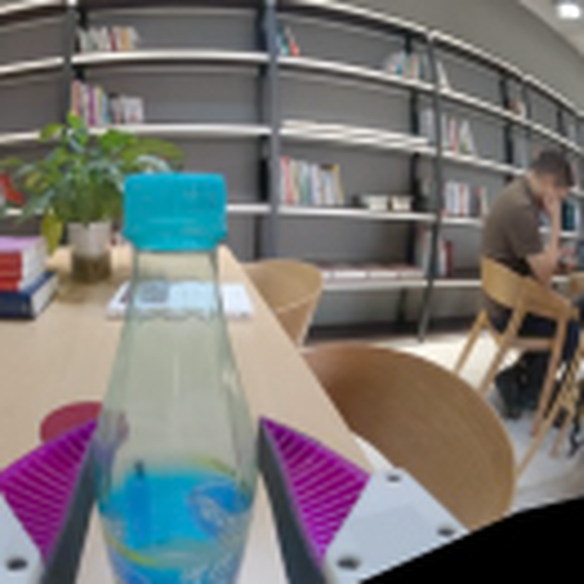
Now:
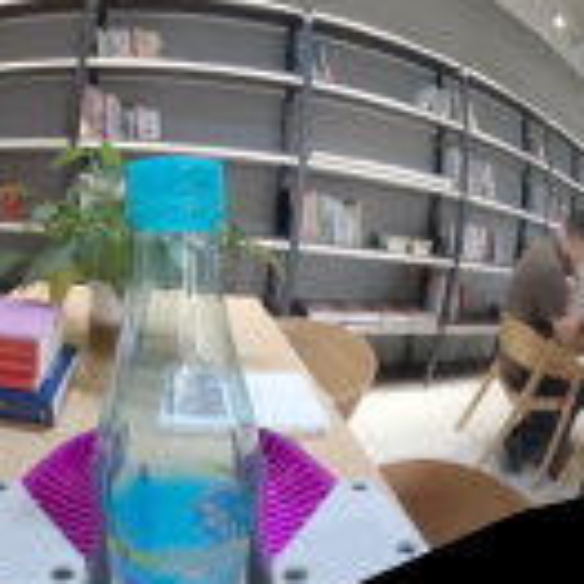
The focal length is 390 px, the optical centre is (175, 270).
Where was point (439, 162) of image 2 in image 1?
[415, 123]
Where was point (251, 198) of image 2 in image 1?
[233, 170]
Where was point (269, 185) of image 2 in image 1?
[249, 156]
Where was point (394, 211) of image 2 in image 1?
[373, 173]
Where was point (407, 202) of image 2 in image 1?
[386, 163]
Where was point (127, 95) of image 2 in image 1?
[111, 87]
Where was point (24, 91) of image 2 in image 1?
[18, 91]
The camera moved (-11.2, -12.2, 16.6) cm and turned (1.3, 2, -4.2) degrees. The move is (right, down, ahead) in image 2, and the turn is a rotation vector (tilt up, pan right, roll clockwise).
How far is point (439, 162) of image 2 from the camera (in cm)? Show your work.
In image 1: (415, 123)
Lens distortion: too large to triangulate
Depth: about 204.4 cm
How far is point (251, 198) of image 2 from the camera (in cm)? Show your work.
In image 1: (233, 170)
Lens distortion: small
With the camera's turn undone = (233, 170) rotated by (-1.3, -2, 4.2) degrees = (226, 184)
Disparity in x = 226 - 251 = -25 px
Pixels from centre = 226 - 175 = 51 px
Depth = (focal length * move right - pixels from centre * move ahead) / disparity = (390 * (-11.2) - 51 * 16.6) / (-25) = (-4368 - 846.6) / (-25) = -5214.6 / (-25) = 208.6 cm
